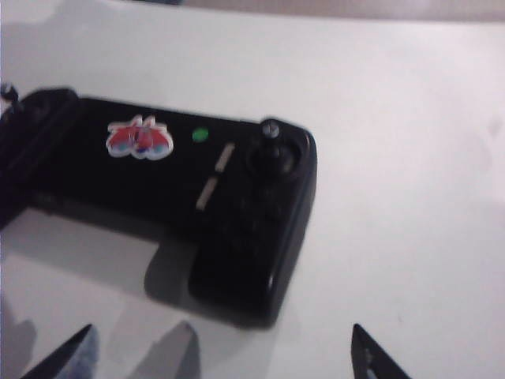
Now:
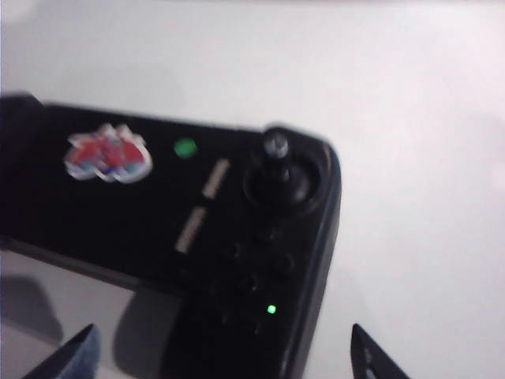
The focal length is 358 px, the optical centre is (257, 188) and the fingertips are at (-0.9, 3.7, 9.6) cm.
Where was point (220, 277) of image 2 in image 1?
[229, 221]
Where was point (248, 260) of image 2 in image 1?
[249, 211]
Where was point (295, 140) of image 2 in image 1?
[284, 126]
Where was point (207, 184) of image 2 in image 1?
[218, 161]
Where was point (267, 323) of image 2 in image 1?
[262, 248]
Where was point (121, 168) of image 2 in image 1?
[150, 149]
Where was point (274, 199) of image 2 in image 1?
[268, 169]
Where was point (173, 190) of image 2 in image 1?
[191, 165]
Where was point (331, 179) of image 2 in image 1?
[308, 156]
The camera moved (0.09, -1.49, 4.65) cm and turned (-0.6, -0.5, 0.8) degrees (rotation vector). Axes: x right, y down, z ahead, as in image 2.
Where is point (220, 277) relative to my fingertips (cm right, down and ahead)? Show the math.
Match in image 1: (229, 221)
Lens distortion: small
Without the rotation = (229, 221) rotated by (0.6, 0.5, -0.8) degrees = (233, 218)
Shift in y = 218 − 277 = -59 px
Pixels from centre = 218 − 188 = 30 px
Depth = (focal length × move down − pixels from centre × move ahead) ÷ shift = (358 × (-1.49) − 30 × 4.65) ÷ (-59) = (-533.42 − 139.5) ÷ (-59) = -672.92 ÷ (-59) = 11.4 cm
Right of the camera = (x − centre x) × depth ÷ focal length = (220 − 257) × 11.4 ÷ 358 = -1.2 cm
Down from the camera = (y − centre y) × depth ÷ focal length = (277 − 188) × 11.4 ÷ 358 = 2.8 cm
Offset = (right, down, depth) − fingertips = (-1.2, 2.8, 11.4) − (-0.9, 3.7, 9.6) = (-0.3, -0.9, 1.8) cm
Is that point where the fingertips would close? no
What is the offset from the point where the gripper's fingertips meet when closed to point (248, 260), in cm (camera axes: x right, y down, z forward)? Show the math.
Match in image 1: (249, 211)
Lens distortion: small
Without the rotation = (249, 211) rotated by (0.6, 0.5, -0.8) degrees = (252, 207)
Shift in y = 207 − 260 = -53 px
Pixels from centre = 207 − 188 = 19 px
Depth = (focal length × move down − pixels from centre × move ahead) ÷ shift = (358 × (-1.49) − 19 × 4.65) ÷ (-53) = (-533.42 − 88.35) ÷ (-53) = -621.77 ÷ (-53) = 11.7 cm
Right of the camera = (x − centre x) × depth ÷ focal length = (248 − 257) × 11.7 ÷ 358 = -0.3 cm
Down from the camera = (y − centre y) × depth ÷ focal length = (260 − 188) × 11.7 ÷ 358 = 2.4 cm
Offset = (right, down, depth) − fingertips = (-0.3, 2.4, 11.7) − (-0.9, 3.7, 9.6) = (0.6, -1.3, 2.1) cm
Is that point where the fingertips would close? no
